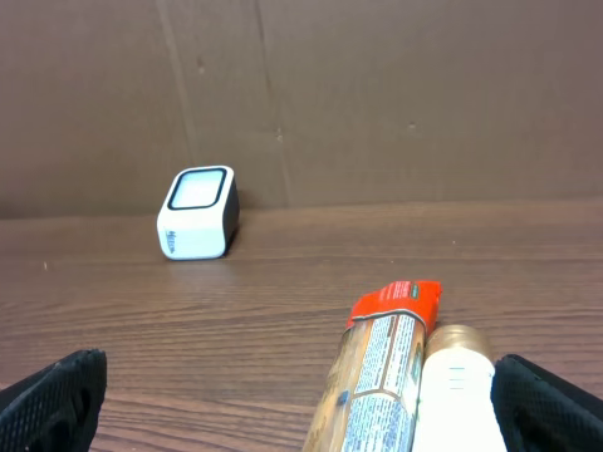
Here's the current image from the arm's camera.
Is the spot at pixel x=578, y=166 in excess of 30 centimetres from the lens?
Yes.
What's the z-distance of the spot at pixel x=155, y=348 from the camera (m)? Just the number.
0.389
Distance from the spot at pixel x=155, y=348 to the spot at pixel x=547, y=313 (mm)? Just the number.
364
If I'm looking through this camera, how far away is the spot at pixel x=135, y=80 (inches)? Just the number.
24.9
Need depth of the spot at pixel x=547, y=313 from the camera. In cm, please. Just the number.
36.5
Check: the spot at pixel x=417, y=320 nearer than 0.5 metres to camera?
Yes.
